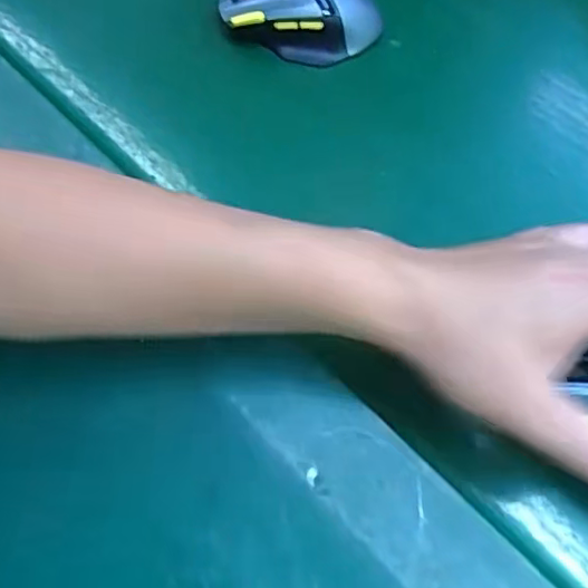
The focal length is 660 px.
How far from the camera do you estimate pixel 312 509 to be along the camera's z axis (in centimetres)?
35.1

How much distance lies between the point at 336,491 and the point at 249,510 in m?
0.043

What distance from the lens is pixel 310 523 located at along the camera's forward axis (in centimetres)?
34.9

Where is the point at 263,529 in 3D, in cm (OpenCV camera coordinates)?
(-1.5, 10.7, 34.8)

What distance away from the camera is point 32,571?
347 millimetres

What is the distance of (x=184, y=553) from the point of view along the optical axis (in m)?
0.346

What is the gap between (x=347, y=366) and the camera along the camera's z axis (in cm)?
37.0

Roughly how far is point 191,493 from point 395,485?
0.100 meters

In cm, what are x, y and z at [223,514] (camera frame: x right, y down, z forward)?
(-3.4, 10.1, 35.0)

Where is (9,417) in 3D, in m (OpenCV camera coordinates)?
(-0.145, 0.059, 0.357)

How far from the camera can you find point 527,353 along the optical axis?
0.950 feet

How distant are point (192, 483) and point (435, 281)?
0.517ft

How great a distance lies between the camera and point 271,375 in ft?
1.217

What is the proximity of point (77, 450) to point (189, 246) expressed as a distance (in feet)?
0.419

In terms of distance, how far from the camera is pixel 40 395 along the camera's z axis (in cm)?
35.9

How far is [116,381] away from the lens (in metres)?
0.363
